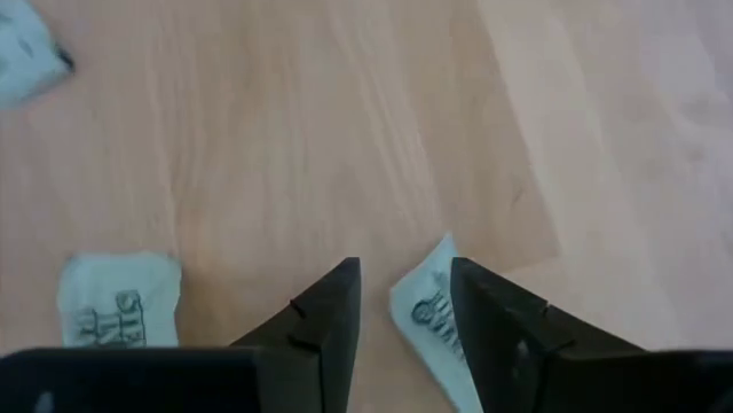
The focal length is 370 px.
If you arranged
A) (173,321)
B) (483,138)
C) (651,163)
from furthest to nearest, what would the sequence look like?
(651,163) > (483,138) > (173,321)

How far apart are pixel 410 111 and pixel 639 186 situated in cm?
11.7

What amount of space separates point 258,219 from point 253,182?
0.013 meters

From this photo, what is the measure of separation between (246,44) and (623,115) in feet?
0.589

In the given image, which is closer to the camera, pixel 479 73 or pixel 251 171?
pixel 251 171

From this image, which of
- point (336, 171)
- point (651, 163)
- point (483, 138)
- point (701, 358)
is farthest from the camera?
point (651, 163)

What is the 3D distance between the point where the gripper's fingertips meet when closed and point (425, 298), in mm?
31

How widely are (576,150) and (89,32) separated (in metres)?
0.201

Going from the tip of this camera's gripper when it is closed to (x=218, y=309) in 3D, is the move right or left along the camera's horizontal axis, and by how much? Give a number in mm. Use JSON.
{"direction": "left", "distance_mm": 59}

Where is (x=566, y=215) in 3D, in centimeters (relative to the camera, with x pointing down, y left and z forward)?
(0.3, -8.6, 16.0)

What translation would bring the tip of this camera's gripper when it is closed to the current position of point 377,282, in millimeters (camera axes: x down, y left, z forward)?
(8, 8, 24)

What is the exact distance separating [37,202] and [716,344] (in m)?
0.267

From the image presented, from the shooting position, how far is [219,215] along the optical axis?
0.125m

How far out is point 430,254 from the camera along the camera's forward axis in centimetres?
14.0

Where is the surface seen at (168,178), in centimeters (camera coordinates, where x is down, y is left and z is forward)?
(-1.0, 6.7, 12.4)

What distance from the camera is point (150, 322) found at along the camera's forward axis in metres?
0.111

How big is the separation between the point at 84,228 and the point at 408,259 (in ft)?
0.349

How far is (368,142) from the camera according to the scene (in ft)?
0.476

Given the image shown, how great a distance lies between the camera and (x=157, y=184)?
123 millimetres

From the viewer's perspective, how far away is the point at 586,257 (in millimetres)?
157

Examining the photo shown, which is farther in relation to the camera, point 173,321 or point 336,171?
point 336,171

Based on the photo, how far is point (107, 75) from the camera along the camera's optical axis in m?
0.127

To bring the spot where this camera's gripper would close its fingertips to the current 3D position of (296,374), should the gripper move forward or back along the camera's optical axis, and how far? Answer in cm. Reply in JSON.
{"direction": "back", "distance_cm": 6.3}

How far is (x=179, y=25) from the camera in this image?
0.137 meters

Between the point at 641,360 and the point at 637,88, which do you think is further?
the point at 637,88

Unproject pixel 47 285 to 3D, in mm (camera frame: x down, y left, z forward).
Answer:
(22, 95, 108)

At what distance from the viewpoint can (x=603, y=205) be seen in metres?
0.166
